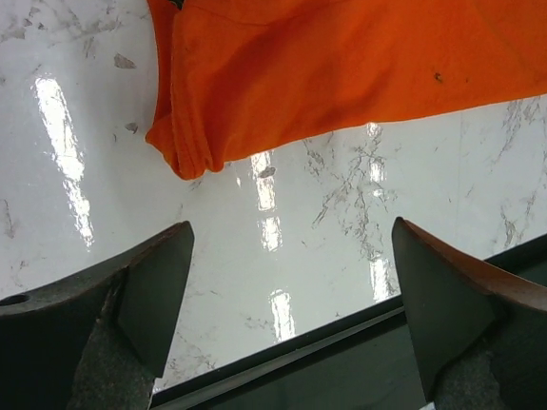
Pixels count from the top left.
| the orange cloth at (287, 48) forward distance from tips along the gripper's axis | 0.114 m. |
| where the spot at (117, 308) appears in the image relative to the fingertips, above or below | Below. |
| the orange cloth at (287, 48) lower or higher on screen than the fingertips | Higher. |
